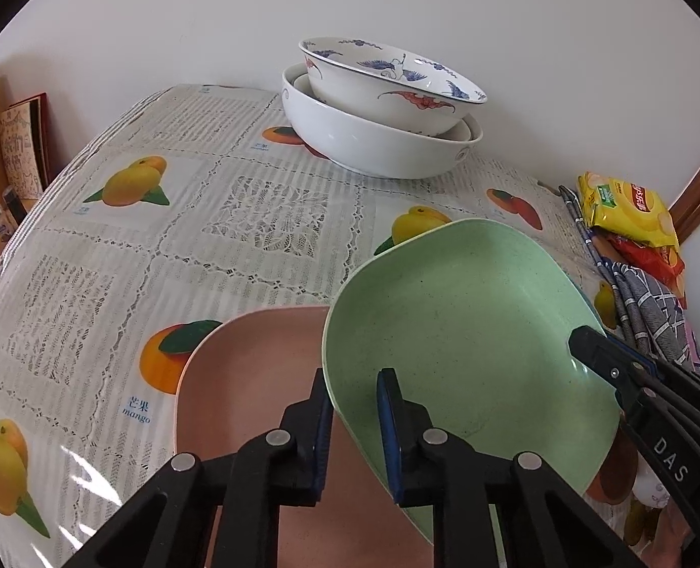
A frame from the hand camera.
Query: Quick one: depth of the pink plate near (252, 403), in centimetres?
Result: Its depth is about 13 cm.
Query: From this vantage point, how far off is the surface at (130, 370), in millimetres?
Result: The camera is 129 mm from the surface at (130, 370).
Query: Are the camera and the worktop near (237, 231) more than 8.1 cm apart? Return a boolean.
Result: True
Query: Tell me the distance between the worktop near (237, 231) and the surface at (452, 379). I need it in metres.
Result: Around 0.16 m, point to point.
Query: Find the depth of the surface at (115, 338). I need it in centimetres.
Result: Roughly 13 cm.
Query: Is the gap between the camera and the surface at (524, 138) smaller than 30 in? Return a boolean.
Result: True
